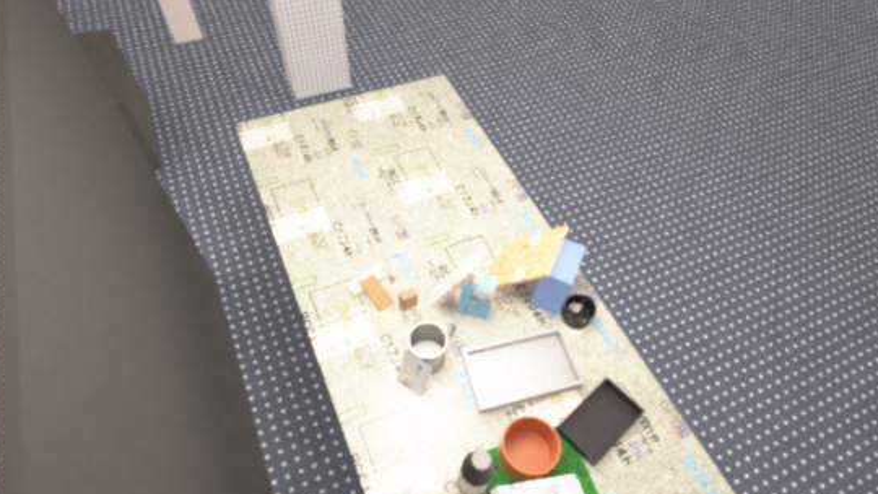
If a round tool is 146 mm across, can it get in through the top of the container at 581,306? no
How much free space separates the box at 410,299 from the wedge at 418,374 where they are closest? about 137 mm
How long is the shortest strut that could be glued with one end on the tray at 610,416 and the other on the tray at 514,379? about 21 mm
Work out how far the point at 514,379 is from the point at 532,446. about 140 mm
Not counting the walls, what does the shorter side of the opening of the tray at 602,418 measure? about 91 mm
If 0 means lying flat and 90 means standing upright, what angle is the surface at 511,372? about 0°
